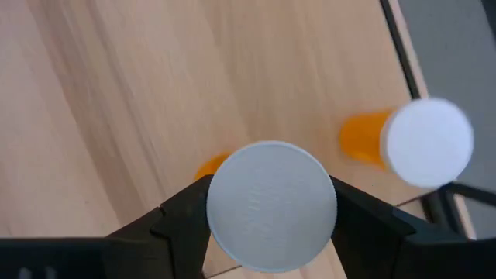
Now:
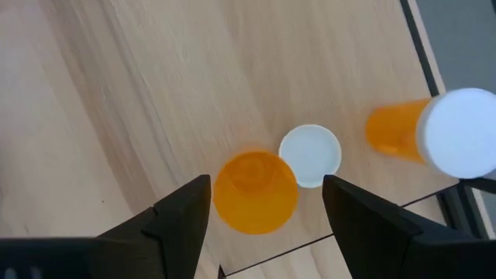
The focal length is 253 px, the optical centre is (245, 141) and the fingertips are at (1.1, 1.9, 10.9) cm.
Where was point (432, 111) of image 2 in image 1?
[392, 123]
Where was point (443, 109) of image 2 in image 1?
[404, 121]
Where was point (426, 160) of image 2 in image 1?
[389, 169]
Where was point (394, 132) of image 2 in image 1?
[369, 139]
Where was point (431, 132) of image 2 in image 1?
[392, 144]
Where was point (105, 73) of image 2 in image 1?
[91, 74]
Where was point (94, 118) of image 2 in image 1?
[80, 119]
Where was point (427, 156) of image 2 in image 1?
[390, 166]
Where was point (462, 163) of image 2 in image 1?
[426, 171]
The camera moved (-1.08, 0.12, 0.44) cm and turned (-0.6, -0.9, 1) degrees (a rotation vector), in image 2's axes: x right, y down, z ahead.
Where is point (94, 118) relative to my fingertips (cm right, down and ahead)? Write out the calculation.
Match in image 1: (80, 119)
Lens distortion: small
Corrected for the turn = (80, 119) rotated by (0.6, 0.9, -1) degrees = (85, 119)
Parallax in x = 85 − 94 = -9 px, too small to triangulate
Depth by eye ≈ 22.9 cm
Right of the camera = (x − centre x) × depth ÷ focal length = (94 − 245) × 22.9 ÷ 253 = -13.7 cm
Down from the camera = (y − centre y) × depth ÷ focal length = (118 − 141) × 22.9 ÷ 253 = -2.1 cm
From the fingertips = (right, down, depth) − fingertips = (-13.7, -2.1, 22.9) − (1.1, 1.9, 10.9) = (-14.8, -4.0, 12.0) cm
Between the fingers? no
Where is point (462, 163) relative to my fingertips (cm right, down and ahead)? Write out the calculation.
Match in image 1: (426, 171)
Lens distortion: small
Corrected for the turn = (426, 171) rotated by (0.6, 0.9, -1) degrees = (432, 165)
Parallax in x = 432 − 462 = -30 px
Pixels from centre = 432 − 245 = 187 px
Depth = (focal length × move right − pixels from centre × move ahead) ÷ parallax = (253 × (-1.08) − 187 × 0.44) ÷ (-30) = (-273.24 − 82.28) ÷ (-30) = -355.52 ÷ (-30) = 11.9 cm
Right of the camera ≈ 10.4 cm
Down from the camera ≈ 1.0 cm
From the fingertips = (right, down, depth) − fingertips = (10.4, 1.0, 11.9) − (1.1, 1.9, 10.9) = (9.3, -0.9, 1.0) cm
Between the fingers? no
